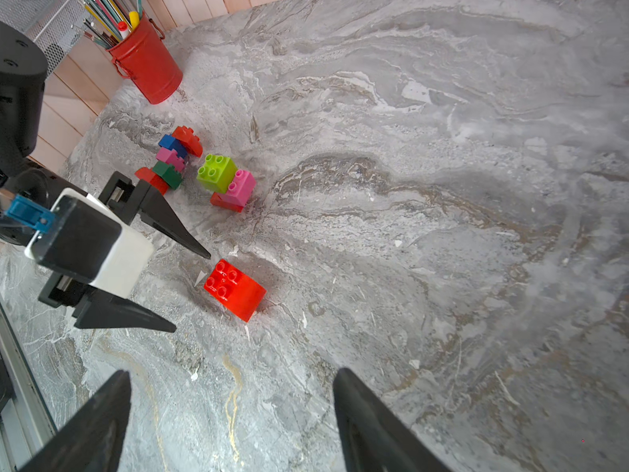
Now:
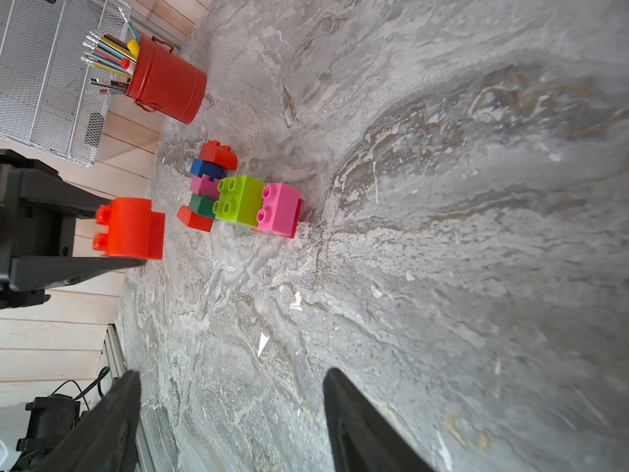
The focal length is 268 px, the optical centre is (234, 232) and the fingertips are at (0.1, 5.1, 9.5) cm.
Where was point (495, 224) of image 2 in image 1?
[346, 221]
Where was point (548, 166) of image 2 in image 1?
[368, 202]
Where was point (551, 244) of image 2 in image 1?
[363, 232]
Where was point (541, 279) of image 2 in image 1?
[357, 245]
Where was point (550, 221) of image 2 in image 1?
[364, 223]
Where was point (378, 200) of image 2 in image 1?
[298, 200]
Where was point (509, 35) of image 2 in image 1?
[369, 144]
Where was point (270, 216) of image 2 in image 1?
[237, 189]
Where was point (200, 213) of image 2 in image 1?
[164, 177]
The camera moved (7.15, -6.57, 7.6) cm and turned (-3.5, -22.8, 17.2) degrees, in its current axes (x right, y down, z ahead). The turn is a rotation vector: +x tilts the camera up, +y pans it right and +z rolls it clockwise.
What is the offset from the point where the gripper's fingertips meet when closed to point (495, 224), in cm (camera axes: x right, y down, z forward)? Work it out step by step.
Match in image 1: (346, 221)
Lens distortion: small
Corrected for the turn = (346, 221) rotated by (3.5, 22.8, -17.2) degrees = (491, 136)
Shift in y = 136 − 224 = -88 px
Pixels from centre = 136 − 232 = -96 px
Depth = (focal length × move down − pixels from centre × move ahead) ÷ shift = (268 × (-6.57) − (-96) × 7.6) ÷ (-88) = (-1760.76 − (-729.6)) ÷ (-88) = -1031.16 ÷ (-88) = 11.7 cm
Right of the camera = (x − centre x) × depth ÷ focal length = (495 − 234) × 11.7 ÷ 268 = 11.4 cm
Down from the camera = (y − centre y) × depth ÷ focal length = (224 − 232) × 11.7 ÷ 268 = -0.3 cm
From the fingertips = (right, down, depth) − fingertips = (11.4, -0.3, 11.7) − (0.1, 5.1, 9.5) = (11.3, -5.4, 2.2) cm
Between the fingers? no
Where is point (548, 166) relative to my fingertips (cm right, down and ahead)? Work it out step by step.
Match in image 1: (368, 202)
Lens distortion: small
Corrected for the turn = (368, 202) rotated by (3.5, 22.8, -17.2) degrees = (521, 98)
Shift in y = 98 − 166 = -68 px
Pixels from centre = 98 − 232 = -134 px
Depth = (focal length × move down − pixels from centre × move ahead) ÷ shift = (268 × (-6.57) − (-134) × 7.6) ÷ (-68) = (-1760.76 − (-1018.4)) ÷ (-68) = -742.36 ÷ (-68) = 10.9 cm
Right of the camera ≈ 12.8 cm
Down from the camera ≈ -2.5 cm
From the fingertips = (right, down, depth) − fingertips = (12.8, -2.5, 10.9) − (0.1, 5.1, 9.5) = (12.7, -7.6, 1.4) cm
Between the fingers? no
